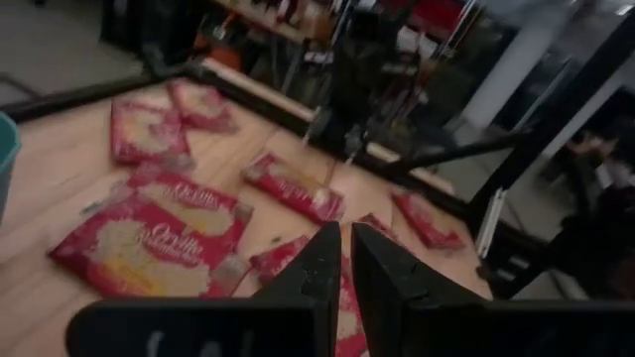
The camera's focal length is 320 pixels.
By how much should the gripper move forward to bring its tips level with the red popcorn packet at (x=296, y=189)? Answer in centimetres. Around 40.0 cm.
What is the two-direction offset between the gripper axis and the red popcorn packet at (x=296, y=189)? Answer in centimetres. 5.0 cm to the left; 13.9 cm down.
